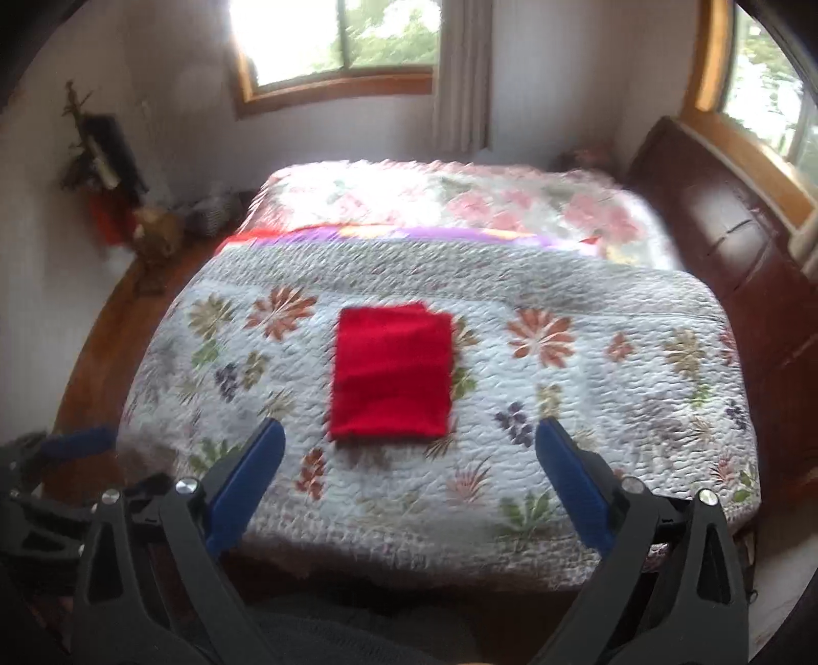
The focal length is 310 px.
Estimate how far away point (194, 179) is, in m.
1.942
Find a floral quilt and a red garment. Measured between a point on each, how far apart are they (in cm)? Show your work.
Floral quilt: pixel (575, 206), depth ~ 118.3 cm
Red garment: pixel (393, 354), depth ~ 61.6 cm
Gap in the image plane ~ 98.9 cm
Depth gap = 118.3 - 61.6 = 56.7 cm
Straight-line distance = sqrt(gap in the image plane**2 + depth gap**2) = sqrt(98.9**2 + 56.7**2) = 114.0 cm
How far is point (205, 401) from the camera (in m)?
0.582
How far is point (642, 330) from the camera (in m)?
0.587
